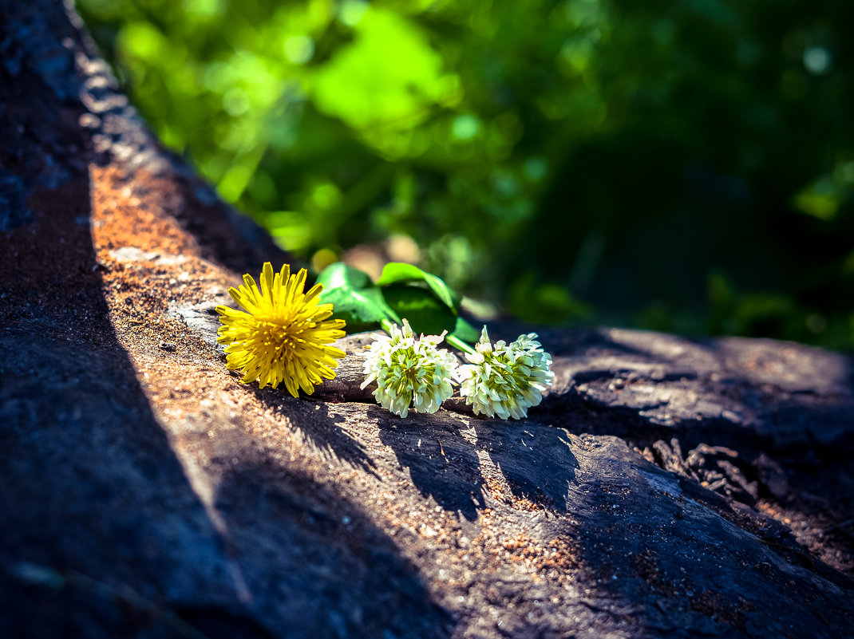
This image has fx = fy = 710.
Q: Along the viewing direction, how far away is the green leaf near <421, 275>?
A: 203 mm
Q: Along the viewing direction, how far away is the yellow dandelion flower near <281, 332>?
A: 173 mm
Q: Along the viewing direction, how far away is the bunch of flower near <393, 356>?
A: 173 mm
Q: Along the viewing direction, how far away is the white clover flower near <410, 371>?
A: 174 mm
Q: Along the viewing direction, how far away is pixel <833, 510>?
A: 206 mm
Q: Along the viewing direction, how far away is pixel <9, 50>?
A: 232 mm
